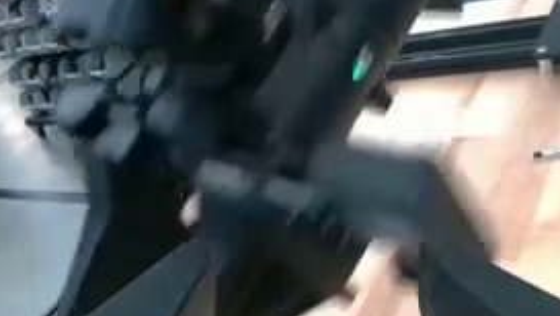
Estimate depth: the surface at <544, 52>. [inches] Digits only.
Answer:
25
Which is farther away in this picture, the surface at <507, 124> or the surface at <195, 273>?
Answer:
surface at <507, 124>
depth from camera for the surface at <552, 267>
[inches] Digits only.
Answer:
17
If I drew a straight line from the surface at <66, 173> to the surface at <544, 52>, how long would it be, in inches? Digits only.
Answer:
116
